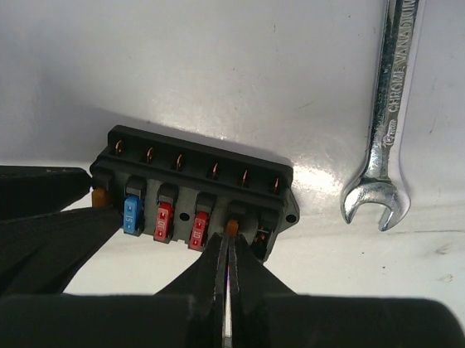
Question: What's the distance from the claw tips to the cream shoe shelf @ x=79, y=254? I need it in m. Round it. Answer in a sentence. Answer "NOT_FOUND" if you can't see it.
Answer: NOT_FOUND

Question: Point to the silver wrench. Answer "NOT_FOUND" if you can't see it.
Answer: x=385, y=108

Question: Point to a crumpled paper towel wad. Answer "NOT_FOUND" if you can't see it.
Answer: NOT_FOUND

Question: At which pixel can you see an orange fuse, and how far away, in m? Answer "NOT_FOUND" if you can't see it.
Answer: x=233, y=225, 0.15 m

